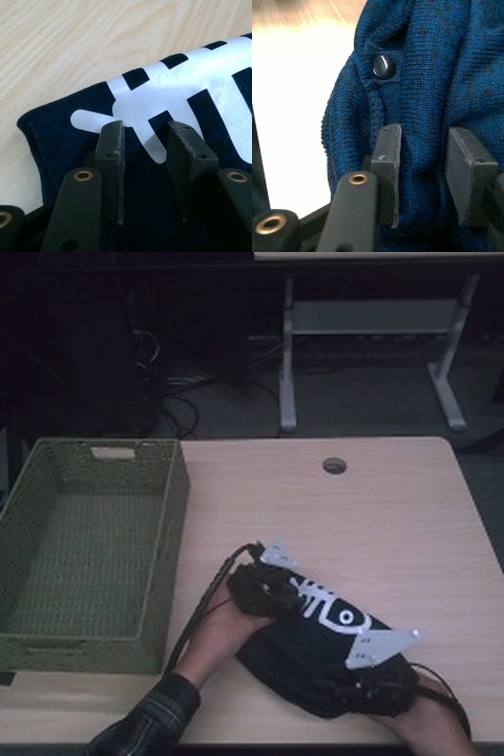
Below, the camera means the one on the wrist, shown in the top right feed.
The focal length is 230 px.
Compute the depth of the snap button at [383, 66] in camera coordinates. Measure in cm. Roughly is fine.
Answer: around 11cm
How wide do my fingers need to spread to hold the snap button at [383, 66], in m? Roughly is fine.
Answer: around 0.01m
